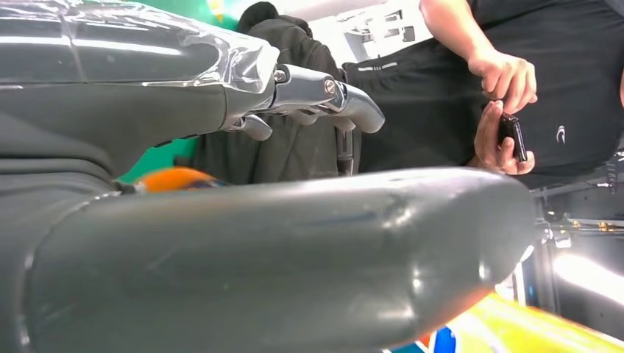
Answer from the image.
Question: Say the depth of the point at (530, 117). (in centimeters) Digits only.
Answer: 61.5

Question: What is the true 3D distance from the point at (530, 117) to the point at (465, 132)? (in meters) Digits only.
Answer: 0.122

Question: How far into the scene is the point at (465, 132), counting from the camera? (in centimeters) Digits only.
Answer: 64.0

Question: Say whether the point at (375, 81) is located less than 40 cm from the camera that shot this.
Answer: No.

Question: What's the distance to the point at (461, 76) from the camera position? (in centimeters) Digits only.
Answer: 63.6

